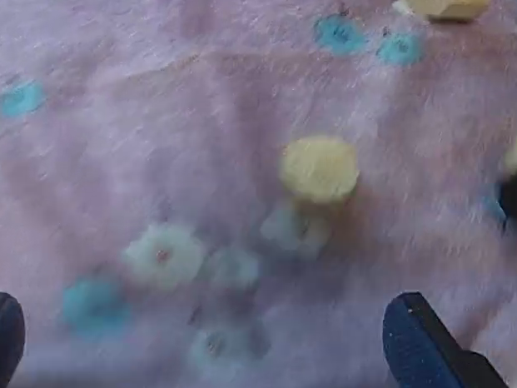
For the part of the purple cloth at column 91, row 2 to be kept by the crop, which half of the frame should be trimmed off, left or right?
[A] right
[B] left
A
Does the left side of the frame lie nearer to the purple cloth at column 91, row 2 than the right side does?
[A] yes
[B] no
A
